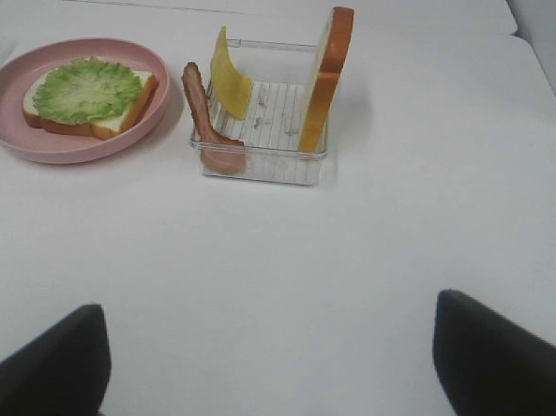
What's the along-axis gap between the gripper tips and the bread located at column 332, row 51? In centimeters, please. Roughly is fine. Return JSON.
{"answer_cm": 33}
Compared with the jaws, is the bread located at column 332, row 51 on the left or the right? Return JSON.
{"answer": "right"}
